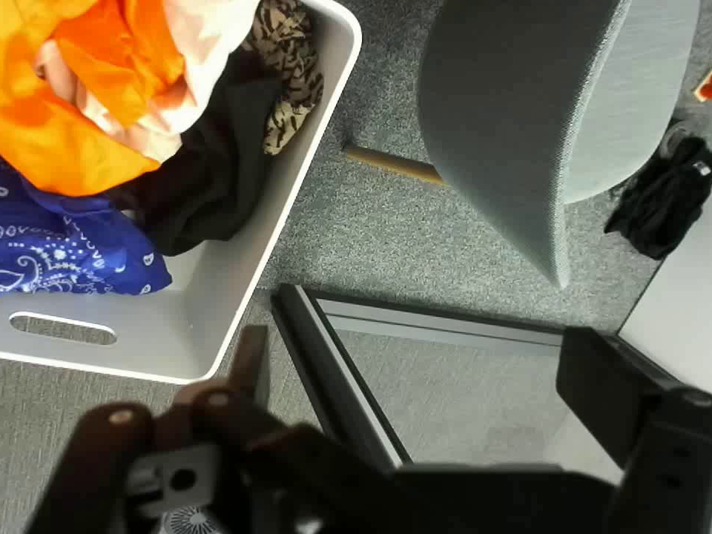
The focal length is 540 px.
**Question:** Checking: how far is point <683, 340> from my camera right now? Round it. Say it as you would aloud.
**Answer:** One hundred ninety-one centimetres.

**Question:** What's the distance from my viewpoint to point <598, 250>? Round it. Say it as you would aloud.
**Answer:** One hundred ninety centimetres.

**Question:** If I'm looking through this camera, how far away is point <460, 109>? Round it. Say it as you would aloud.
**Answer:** Seventy-seven centimetres.

